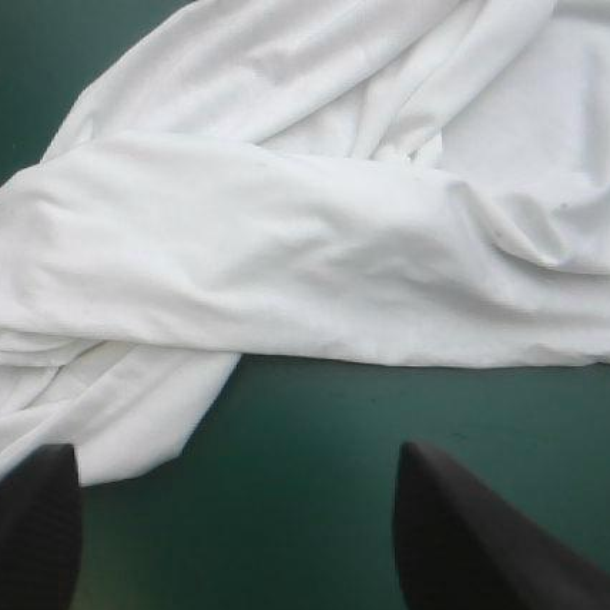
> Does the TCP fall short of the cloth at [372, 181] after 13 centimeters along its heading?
yep
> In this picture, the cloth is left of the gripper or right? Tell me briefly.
Confirmed: right.
